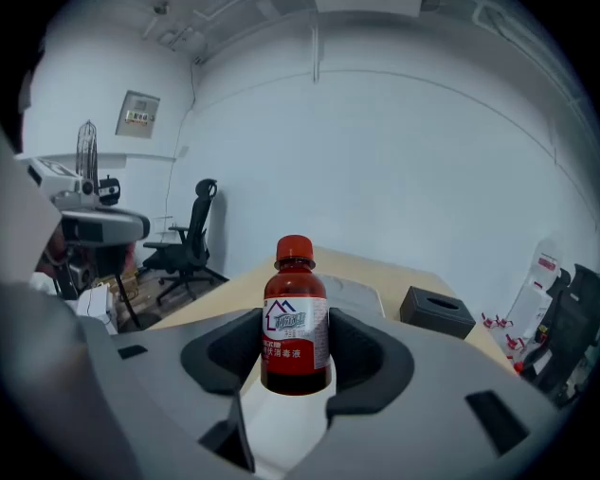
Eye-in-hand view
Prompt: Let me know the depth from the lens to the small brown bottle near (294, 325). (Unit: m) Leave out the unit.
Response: 0.076

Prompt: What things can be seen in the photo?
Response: Bottle, gripper, table, dark box, office chair, wall panel, robotic equipment

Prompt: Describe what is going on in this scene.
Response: A gripper with dark pads is around a small capped bottle in front of a light wooden table. The room has pale walls, with an office chair and some equipment on the left. More items stand along the right side.

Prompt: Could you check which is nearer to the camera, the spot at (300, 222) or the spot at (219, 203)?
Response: spot at (300, 222)

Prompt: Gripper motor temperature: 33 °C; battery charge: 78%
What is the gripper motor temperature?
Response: 33 °C

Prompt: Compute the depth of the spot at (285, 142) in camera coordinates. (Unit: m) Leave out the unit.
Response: 0.969

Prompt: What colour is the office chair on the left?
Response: Black

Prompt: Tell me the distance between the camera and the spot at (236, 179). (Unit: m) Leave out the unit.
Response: 1.210

